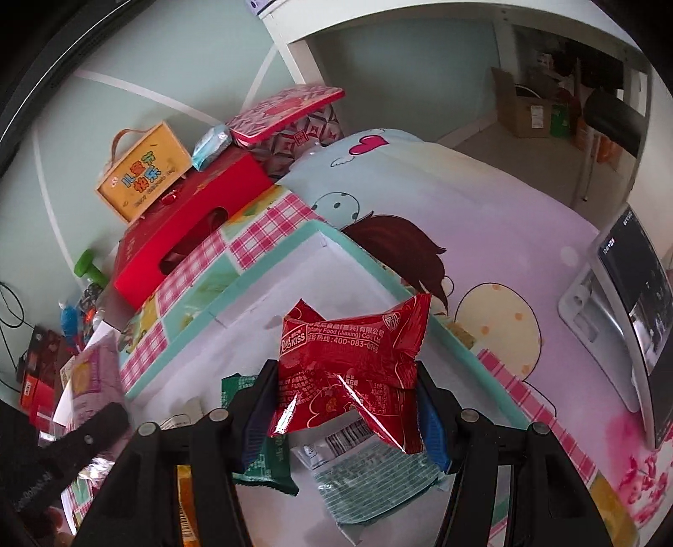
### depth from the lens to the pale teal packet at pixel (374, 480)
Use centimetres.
Approximately 9.8 centimetres

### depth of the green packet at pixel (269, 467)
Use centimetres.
Approximately 11.7 centimetres

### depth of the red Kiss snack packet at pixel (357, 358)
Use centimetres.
Approximately 10.1 centimetres

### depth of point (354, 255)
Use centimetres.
Approximately 17.9 centimetres

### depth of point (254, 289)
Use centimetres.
Approximately 21.0 centimetres

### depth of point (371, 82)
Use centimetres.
Approximately 57.7 centimetres

